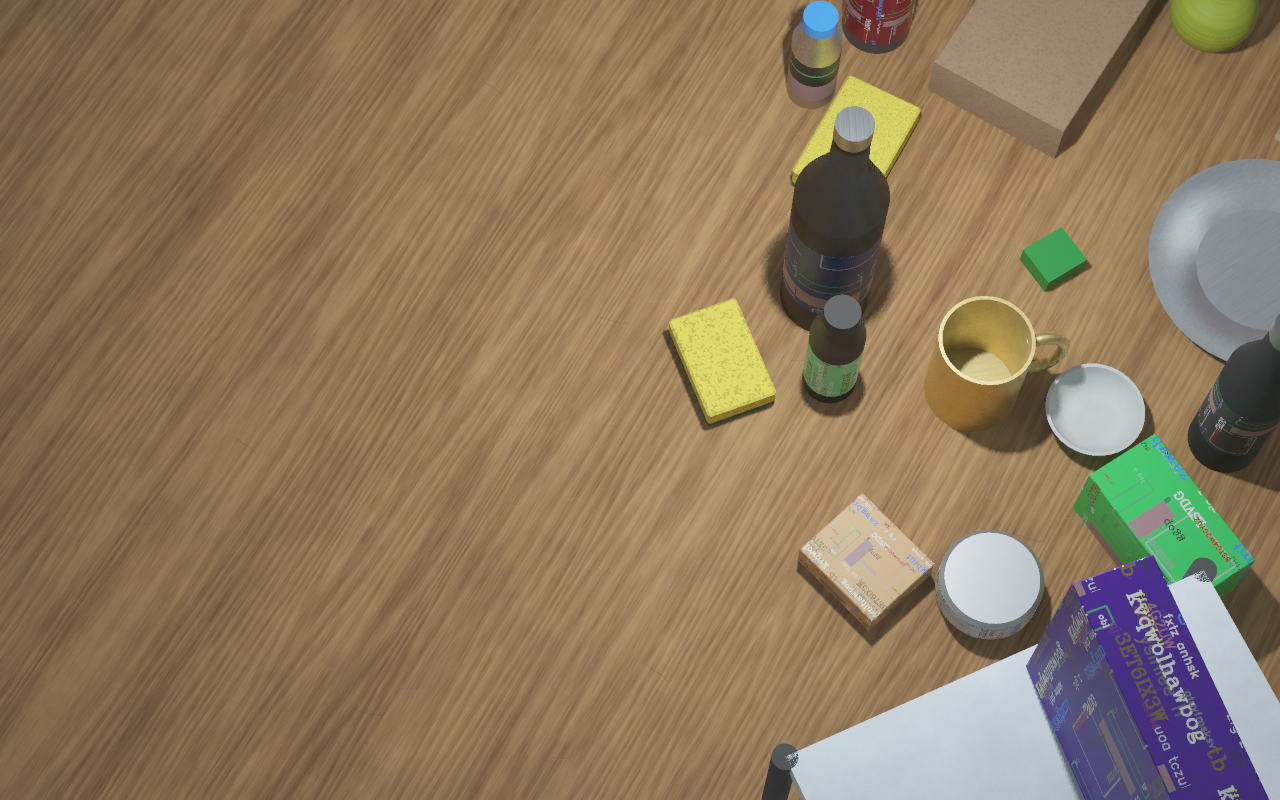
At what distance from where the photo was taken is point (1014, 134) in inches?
82.96

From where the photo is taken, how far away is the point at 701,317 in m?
2.017

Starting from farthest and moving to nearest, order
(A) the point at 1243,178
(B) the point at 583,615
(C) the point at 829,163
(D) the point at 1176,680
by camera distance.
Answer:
(A) the point at 1243,178 > (B) the point at 583,615 > (C) the point at 829,163 > (D) the point at 1176,680

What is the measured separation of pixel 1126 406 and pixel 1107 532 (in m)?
0.124

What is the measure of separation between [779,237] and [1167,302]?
0.336 m

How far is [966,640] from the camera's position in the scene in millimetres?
1936

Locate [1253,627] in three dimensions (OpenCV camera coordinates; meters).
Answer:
(0.499, 0.185, 1.941)

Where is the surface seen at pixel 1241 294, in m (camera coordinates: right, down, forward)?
(0.517, -0.091, 2.050)

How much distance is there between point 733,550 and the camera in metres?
1.964

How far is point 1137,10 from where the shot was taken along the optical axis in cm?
210.3

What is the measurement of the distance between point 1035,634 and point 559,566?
392mm

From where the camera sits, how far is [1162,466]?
1912 mm

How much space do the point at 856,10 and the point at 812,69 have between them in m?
0.080

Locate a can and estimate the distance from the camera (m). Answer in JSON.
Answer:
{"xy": [989, 584], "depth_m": 1.917}

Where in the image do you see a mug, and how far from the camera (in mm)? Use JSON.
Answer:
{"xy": [984, 354], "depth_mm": 2028}

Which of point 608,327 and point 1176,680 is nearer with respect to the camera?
point 1176,680

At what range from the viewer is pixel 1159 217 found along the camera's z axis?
2065 millimetres

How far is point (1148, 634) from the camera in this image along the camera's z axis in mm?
1466

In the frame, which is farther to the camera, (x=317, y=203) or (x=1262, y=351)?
(x=317, y=203)
